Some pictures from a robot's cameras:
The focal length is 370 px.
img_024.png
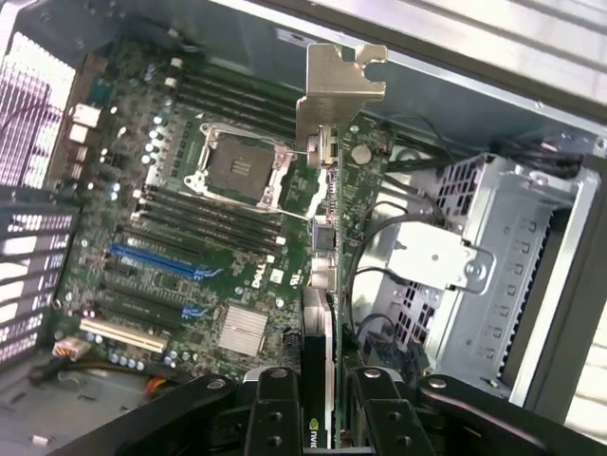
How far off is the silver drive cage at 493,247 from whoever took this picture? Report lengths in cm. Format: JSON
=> {"estimate_cm": 31.2}
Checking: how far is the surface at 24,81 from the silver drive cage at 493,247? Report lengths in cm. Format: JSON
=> {"estimate_cm": 39.5}
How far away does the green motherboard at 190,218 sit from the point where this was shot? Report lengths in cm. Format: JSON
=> {"estimate_cm": 38.1}
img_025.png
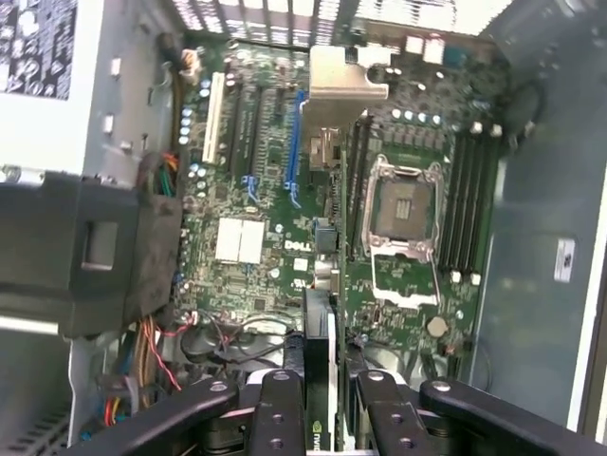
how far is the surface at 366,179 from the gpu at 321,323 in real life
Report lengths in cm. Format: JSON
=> {"estimate_cm": 25.6}
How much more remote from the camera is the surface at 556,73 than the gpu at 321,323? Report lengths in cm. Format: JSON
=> {"estimate_cm": 16.6}
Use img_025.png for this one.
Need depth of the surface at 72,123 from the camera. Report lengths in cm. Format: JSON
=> {"estimate_cm": 22.4}
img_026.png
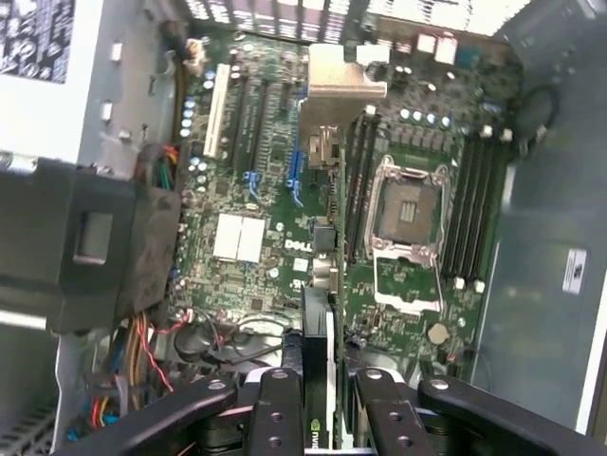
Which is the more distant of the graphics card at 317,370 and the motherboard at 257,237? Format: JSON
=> {"estimate": "motherboard"}
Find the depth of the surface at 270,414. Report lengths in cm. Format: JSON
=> {"estimate_cm": 8.4}
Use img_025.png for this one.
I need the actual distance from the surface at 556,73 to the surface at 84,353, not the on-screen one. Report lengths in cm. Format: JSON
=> {"estimate_cm": 42.1}
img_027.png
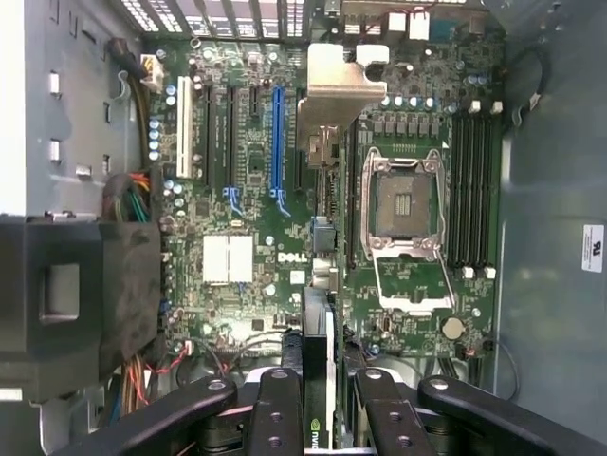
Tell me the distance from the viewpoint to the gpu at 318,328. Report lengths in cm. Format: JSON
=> {"estimate_cm": 13.8}
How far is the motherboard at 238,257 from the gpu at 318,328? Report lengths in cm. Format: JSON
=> {"estimate_cm": 20.6}
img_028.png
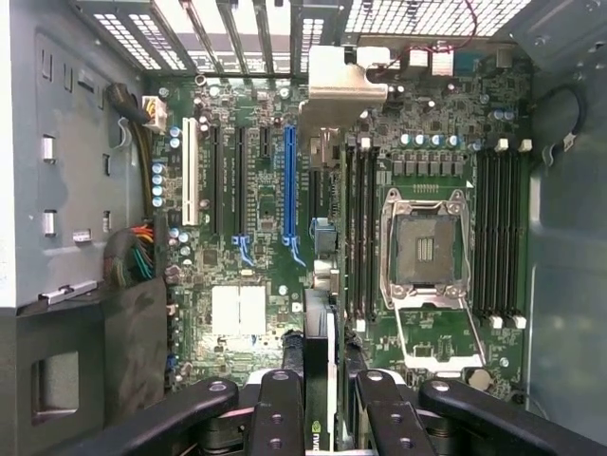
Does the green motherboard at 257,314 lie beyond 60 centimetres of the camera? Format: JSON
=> {"estimate": false}
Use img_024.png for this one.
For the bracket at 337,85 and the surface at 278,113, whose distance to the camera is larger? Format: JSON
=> {"estimate": "surface at 278,113"}
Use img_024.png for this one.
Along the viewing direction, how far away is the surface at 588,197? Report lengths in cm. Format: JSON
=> {"estimate_cm": 24.6}
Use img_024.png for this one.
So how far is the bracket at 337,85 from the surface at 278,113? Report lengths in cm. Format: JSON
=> {"estimate_cm": 27.5}
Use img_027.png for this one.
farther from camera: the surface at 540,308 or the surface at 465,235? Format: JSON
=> {"estimate": "surface at 465,235"}
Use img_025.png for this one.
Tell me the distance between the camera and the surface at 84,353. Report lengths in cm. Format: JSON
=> {"estimate_cm": 25.2}
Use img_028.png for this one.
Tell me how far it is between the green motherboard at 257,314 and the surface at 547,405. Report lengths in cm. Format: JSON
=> {"estimate_cm": 24.5}
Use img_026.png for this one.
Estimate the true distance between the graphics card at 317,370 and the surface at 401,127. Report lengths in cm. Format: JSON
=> {"estimate_cm": 29.2}
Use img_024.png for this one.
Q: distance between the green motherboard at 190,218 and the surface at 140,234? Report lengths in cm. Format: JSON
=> {"estimate_cm": 5.4}
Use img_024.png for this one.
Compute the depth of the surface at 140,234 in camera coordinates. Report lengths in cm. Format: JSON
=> {"estimate_cm": 38.0}
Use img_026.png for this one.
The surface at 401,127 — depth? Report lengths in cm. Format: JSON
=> {"estimate_cm": 36.4}
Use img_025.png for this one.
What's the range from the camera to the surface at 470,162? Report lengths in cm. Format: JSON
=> {"estimate_cm": 37.6}
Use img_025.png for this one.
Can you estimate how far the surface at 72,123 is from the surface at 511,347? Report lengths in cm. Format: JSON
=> {"estimate_cm": 36.9}
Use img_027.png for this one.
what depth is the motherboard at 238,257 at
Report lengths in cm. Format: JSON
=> {"estimate_cm": 33.4}
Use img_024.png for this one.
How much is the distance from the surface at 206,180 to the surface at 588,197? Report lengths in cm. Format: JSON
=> {"estimate_cm": 31.9}
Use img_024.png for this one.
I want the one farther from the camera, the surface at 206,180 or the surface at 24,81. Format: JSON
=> {"estimate": "surface at 206,180"}
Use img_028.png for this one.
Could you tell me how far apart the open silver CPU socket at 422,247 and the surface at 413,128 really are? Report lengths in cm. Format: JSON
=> {"estimate_cm": 10.1}
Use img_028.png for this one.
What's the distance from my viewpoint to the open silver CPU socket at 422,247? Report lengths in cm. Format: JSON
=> {"estimate_cm": 31.9}
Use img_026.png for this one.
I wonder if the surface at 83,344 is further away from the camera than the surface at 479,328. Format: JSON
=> {"estimate": false}
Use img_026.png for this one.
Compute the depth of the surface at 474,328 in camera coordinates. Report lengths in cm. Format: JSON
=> {"estimate_cm": 37.3}
